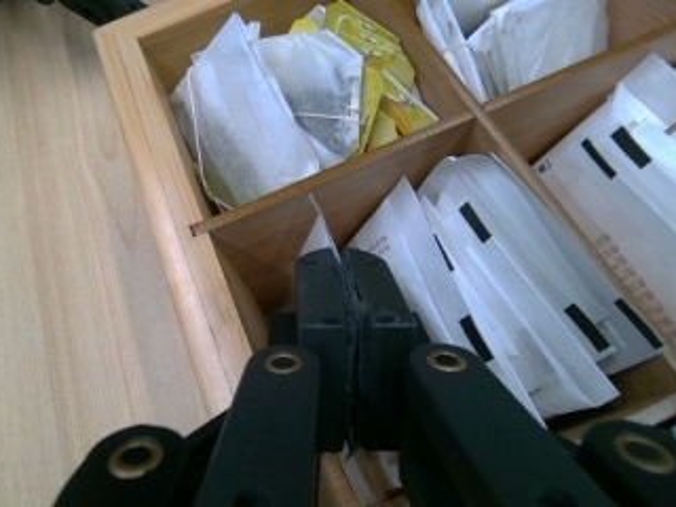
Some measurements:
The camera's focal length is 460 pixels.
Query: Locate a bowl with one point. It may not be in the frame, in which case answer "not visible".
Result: not visible
